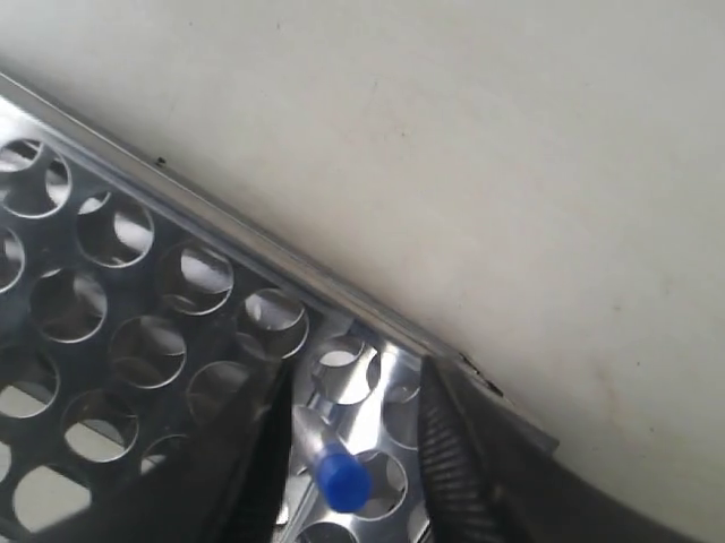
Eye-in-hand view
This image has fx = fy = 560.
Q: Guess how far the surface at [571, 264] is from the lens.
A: Roughly 260mm
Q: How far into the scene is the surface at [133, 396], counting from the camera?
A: Roughly 167mm
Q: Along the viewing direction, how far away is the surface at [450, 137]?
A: Roughly 249mm
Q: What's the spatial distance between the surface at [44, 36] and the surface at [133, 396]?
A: Roughly 157mm
